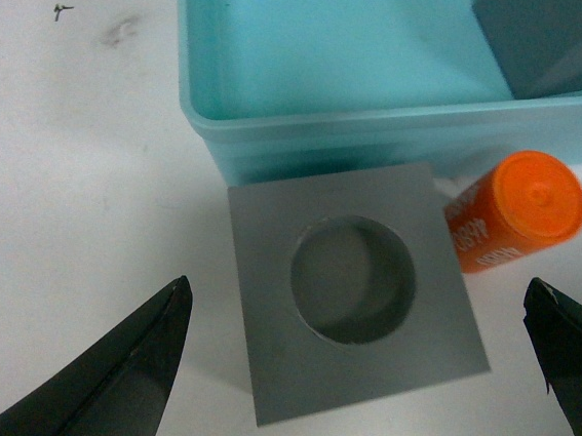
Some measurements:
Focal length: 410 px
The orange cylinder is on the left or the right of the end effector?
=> Right.
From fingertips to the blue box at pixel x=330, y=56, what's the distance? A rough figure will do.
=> About 224 mm.
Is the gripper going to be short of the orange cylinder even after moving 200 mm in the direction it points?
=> No.
